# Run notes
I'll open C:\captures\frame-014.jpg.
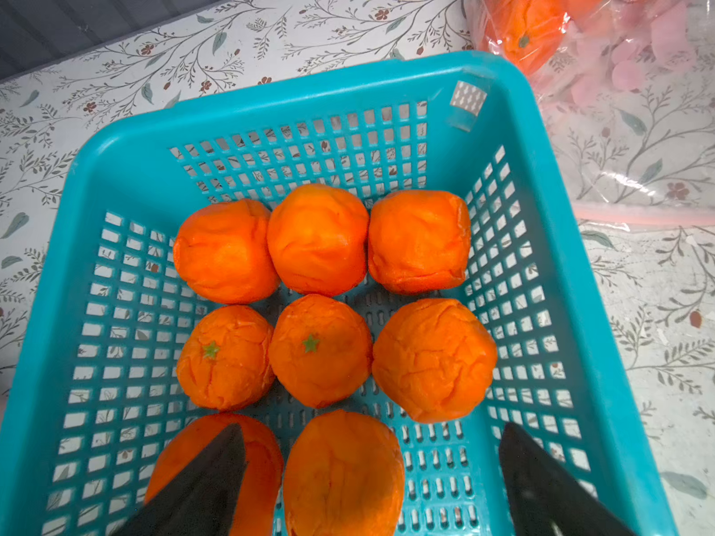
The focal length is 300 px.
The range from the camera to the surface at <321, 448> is 15.5 cm.
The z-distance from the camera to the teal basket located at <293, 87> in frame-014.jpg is 17.0 cm.
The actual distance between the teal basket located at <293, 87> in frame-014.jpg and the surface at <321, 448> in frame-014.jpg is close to 18.2 cm.
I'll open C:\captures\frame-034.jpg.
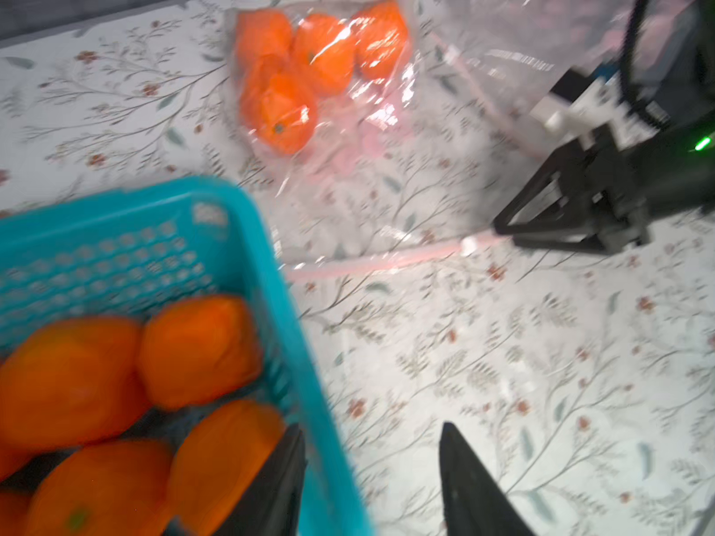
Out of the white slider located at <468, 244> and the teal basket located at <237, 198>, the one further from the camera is the white slider.
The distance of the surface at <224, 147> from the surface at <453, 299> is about 26.5 cm.
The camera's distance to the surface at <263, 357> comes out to 21.1 cm.
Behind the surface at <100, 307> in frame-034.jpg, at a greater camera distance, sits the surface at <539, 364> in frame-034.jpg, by 5.9 cm.
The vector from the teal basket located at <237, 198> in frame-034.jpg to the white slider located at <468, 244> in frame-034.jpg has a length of 22.0 cm.
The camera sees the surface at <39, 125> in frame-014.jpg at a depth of 36.2 cm.
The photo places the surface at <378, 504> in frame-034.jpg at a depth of 22.0 cm.
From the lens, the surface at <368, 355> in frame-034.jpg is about 25.4 cm away.
